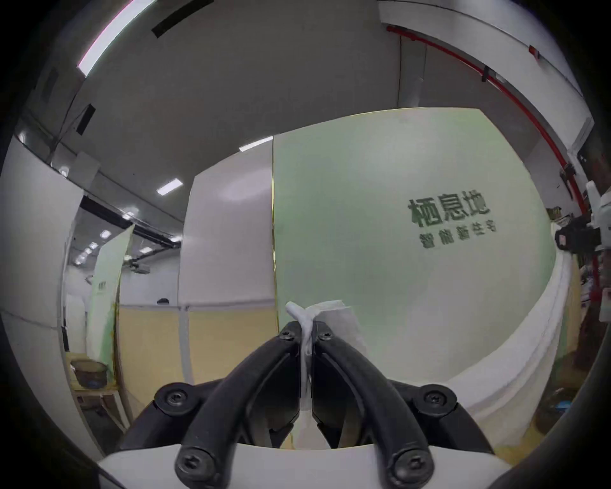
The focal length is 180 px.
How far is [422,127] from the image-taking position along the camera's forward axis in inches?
21.23

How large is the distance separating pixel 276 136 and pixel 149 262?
753.0cm

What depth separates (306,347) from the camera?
0.295ft

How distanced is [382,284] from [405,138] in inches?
21.85

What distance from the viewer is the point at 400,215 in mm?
471

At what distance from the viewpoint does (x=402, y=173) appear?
50.8 centimetres

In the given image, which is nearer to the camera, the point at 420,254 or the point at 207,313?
the point at 420,254

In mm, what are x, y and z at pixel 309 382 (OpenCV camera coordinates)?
(2, 79, 85)

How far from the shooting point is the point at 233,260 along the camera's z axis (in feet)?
1.949

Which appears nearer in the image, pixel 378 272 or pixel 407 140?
pixel 378 272

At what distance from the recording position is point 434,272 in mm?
393

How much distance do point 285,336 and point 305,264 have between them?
16.41 inches

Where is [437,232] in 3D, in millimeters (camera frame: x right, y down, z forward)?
(369, -37, 422)

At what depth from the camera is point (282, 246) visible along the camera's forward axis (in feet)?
1.786

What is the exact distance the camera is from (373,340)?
1.269 feet

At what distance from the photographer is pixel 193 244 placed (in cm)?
70.5

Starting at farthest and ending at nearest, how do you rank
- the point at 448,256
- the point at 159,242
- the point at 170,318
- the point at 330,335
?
the point at 159,242, the point at 170,318, the point at 448,256, the point at 330,335

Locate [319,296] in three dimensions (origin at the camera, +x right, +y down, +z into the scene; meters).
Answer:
(0.038, 0.134, 0.463)

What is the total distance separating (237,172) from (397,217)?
2.289 ft

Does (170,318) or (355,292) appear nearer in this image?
(355,292)

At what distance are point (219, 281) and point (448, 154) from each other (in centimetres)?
95.5

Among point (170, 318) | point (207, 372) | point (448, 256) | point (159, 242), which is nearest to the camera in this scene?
point (448, 256)

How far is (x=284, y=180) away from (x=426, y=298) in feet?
1.946
